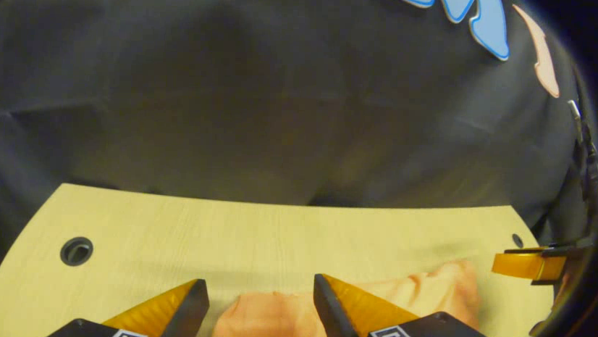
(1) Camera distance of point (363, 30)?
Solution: 9.2 inches
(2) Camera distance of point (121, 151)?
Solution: 11.0 inches
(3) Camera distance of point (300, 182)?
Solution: 14.4 inches
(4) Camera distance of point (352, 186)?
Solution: 15.3 inches
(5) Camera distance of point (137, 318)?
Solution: 2.6 inches
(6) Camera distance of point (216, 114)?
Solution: 10.9 inches
